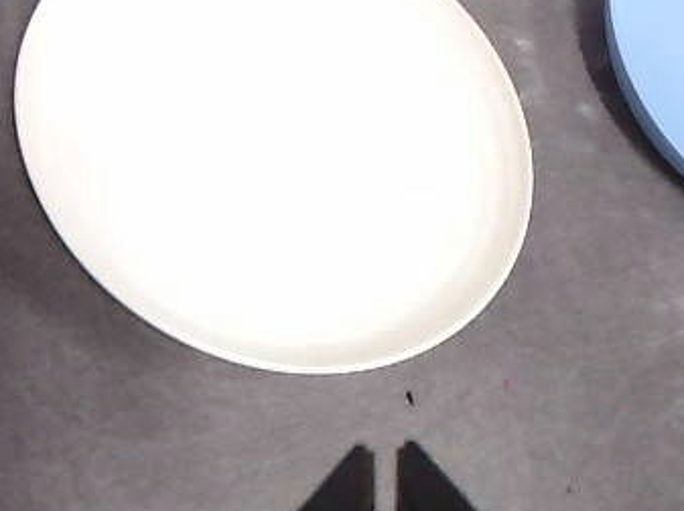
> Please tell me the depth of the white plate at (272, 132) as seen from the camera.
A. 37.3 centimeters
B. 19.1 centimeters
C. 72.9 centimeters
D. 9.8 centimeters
A
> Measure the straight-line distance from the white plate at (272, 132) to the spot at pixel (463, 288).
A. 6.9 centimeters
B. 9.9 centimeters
B
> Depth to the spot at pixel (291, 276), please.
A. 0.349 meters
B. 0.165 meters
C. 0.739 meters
A
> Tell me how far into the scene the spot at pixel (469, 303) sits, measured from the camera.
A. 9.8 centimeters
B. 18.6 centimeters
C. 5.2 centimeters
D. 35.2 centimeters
D
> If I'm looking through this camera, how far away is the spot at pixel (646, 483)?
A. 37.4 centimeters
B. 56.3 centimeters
A
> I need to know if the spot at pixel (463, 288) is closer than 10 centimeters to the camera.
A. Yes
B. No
B
